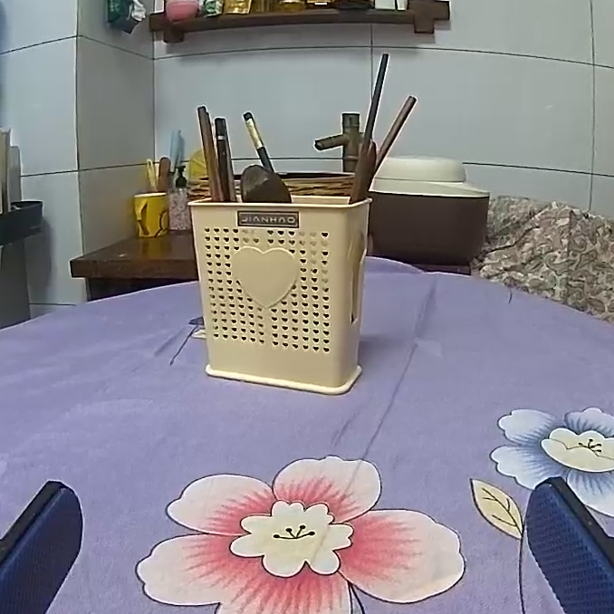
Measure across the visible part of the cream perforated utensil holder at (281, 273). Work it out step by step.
True span: about 15.2 cm
Edge pixels: (268, 383), (280, 204)
Span in pixels = sqrt((280 - 268)^2 + (383 - 204)^2) = 179 px
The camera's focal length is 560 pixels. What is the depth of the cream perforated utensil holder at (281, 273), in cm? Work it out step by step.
Distance from the camera = focal length * true span / span in pixels = 560 * 15.2 / 179 = 47.6 cm
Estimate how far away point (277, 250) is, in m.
0.431
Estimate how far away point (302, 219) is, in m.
0.417
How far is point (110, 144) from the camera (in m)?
1.201
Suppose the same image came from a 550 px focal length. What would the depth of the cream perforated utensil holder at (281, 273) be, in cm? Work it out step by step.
Distance from the camera = focal length * true span / span in pixels = 550 * 15.2 / 179 = 46.7 cm
